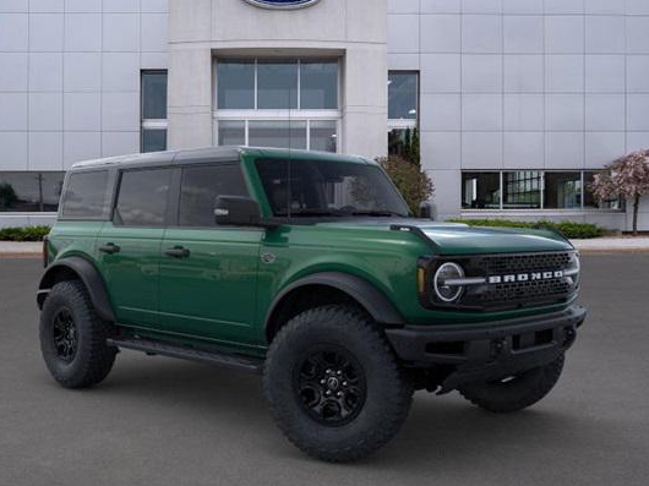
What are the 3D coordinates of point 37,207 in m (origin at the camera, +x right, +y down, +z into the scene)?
(-11.85, -1.47, 29.31)

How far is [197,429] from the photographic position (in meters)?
5.09

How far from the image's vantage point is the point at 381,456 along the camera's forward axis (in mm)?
4539

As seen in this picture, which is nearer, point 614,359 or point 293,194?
point 293,194

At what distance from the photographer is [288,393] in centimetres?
452

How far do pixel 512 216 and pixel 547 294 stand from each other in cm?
2551

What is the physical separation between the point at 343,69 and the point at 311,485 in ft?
80.9

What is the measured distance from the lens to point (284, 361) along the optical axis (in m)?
4.51

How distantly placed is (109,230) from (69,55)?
25601 millimetres

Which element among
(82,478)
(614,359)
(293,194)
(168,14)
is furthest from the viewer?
(168,14)

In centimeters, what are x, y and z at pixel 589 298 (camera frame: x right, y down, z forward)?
(454, 94, 1229)

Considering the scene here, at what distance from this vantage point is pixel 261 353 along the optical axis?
503cm

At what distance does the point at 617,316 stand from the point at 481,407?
5.57 meters

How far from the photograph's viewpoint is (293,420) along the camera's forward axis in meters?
4.48

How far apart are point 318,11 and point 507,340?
2369 cm

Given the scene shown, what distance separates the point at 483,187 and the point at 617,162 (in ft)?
17.7

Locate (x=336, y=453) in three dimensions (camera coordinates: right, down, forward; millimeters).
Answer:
(70, 1266, 4332)

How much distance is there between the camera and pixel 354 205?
18.5ft

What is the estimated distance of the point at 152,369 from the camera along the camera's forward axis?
7.15 metres

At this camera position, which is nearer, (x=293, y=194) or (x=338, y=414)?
(x=338, y=414)

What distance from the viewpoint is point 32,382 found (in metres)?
6.49

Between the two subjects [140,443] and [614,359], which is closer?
[140,443]

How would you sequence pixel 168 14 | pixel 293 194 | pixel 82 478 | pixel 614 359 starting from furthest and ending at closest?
pixel 168 14 → pixel 614 359 → pixel 293 194 → pixel 82 478
